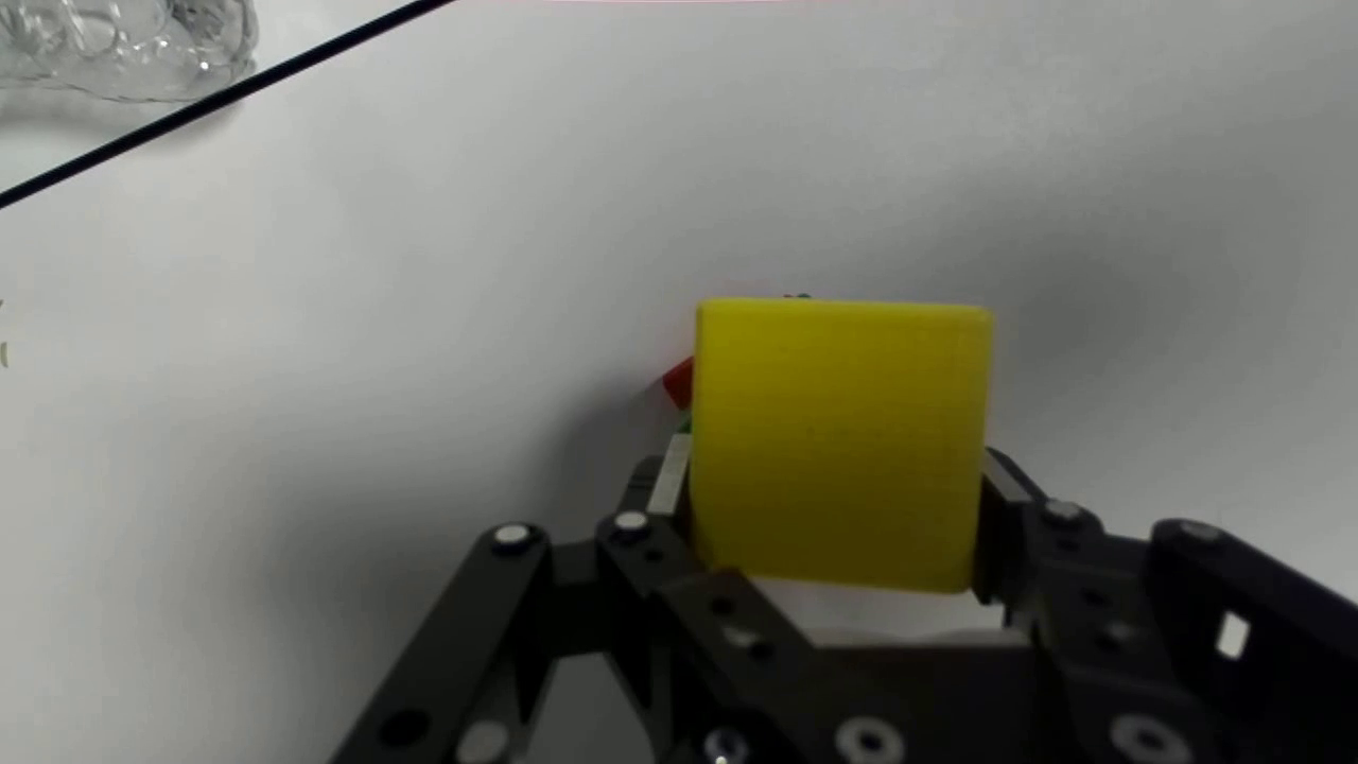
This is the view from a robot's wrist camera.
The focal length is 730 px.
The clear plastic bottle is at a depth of 23.7 centimetres.
